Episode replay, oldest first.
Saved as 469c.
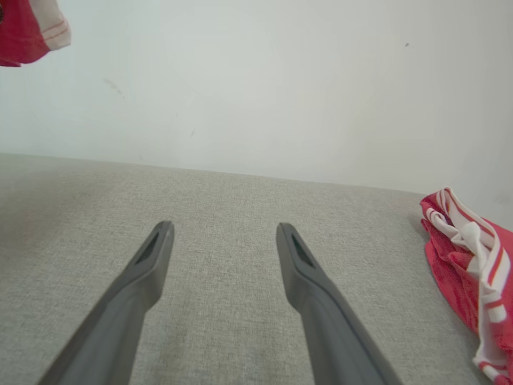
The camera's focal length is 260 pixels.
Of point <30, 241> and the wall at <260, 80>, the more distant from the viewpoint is the wall at <260, 80>.
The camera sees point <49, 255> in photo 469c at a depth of 18.4 centimeters.
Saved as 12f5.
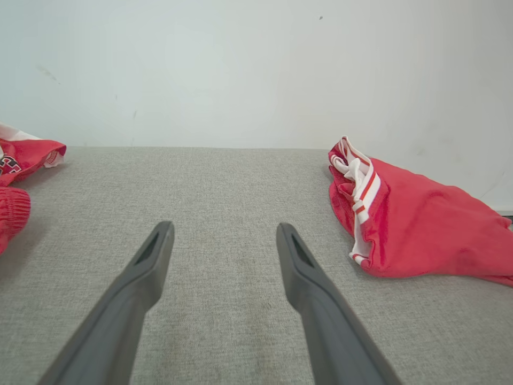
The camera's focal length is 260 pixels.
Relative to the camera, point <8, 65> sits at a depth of 44.8 centimeters.
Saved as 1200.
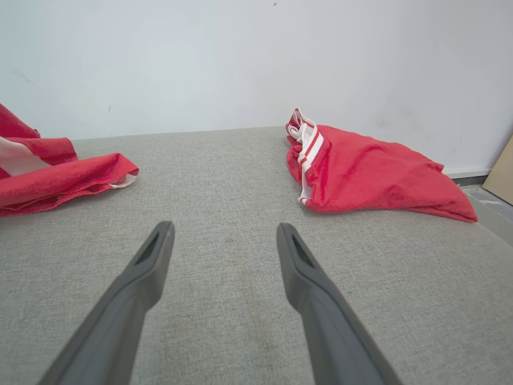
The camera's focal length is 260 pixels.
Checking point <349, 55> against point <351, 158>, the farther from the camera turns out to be point <349, 55>.
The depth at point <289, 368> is 15.8 centimeters.
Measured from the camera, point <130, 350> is 6.4 centimeters away.
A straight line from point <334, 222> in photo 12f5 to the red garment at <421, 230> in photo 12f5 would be 7.3 centimeters long.
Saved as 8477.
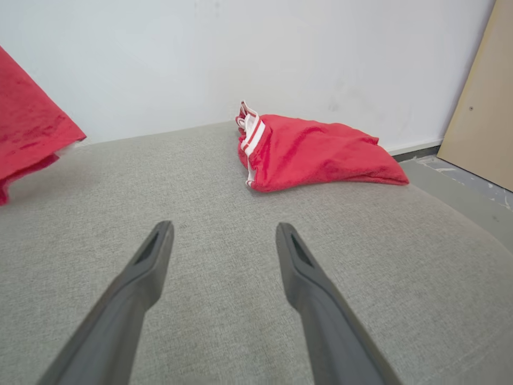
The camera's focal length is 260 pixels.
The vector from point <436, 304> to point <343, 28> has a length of 74.1 centimeters.
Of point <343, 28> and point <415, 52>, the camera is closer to point <343, 28>.
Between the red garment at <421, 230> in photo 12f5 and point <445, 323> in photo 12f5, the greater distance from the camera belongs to the red garment at <421, 230> in photo 12f5.
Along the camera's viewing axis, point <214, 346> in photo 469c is 15.3 centimeters out.
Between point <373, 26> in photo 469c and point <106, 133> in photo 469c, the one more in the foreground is point <373, 26> in photo 469c.
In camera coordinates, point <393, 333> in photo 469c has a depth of 18.5 centimeters.
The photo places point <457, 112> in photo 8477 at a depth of 109.0 centimeters.
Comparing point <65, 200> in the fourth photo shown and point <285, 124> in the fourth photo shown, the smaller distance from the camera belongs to point <65, 200> in the fourth photo shown.
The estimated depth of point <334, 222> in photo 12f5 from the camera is 27.2 centimeters.
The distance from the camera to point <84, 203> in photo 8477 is 25.8 centimeters.
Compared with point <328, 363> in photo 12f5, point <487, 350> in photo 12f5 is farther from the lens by 12.6 centimeters.
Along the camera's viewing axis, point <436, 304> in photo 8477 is 21.1 centimeters out.
